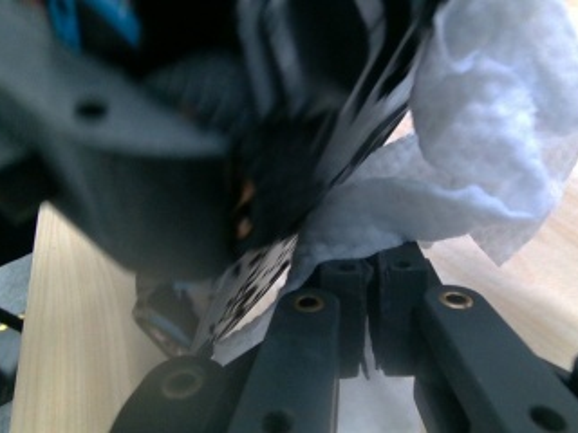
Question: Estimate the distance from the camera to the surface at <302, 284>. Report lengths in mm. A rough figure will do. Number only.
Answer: 86

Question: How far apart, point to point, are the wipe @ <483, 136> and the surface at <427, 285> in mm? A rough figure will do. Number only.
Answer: 34

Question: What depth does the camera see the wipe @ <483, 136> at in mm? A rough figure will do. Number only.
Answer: 79

